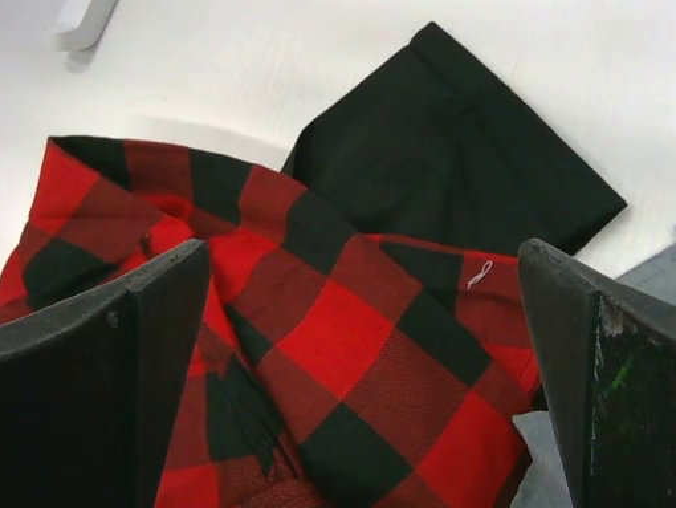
what's the forward distance to the black garment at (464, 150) from the fingertips along the gripper's axis
In centimeters, please.
10.5 centimetres
In which lateral direction, left or right, does the black garment sit relative to the gripper?
Right
